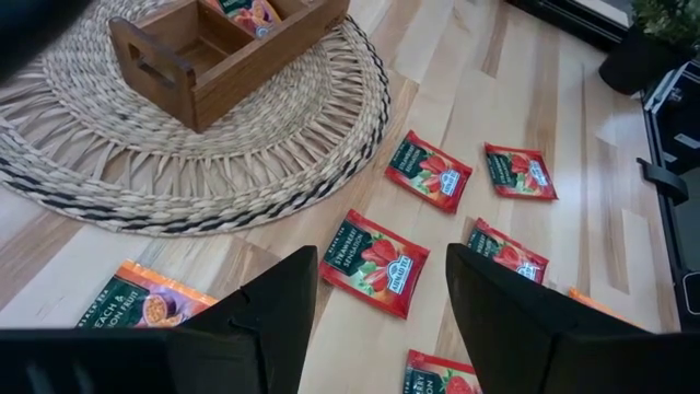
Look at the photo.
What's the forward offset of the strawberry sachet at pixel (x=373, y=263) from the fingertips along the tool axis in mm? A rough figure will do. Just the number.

150

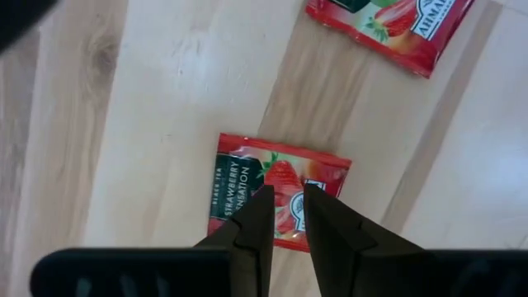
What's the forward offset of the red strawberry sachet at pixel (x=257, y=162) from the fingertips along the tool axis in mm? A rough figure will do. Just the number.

51

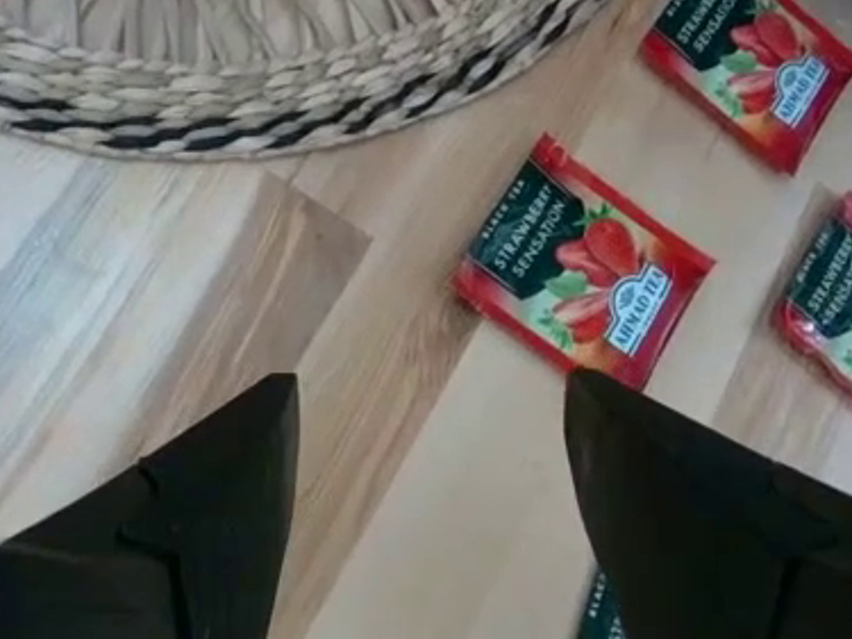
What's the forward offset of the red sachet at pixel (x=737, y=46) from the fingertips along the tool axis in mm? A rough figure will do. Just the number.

190

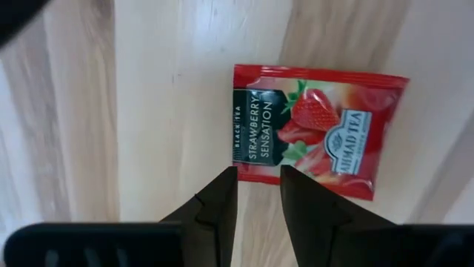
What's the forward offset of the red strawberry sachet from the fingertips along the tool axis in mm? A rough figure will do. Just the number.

18

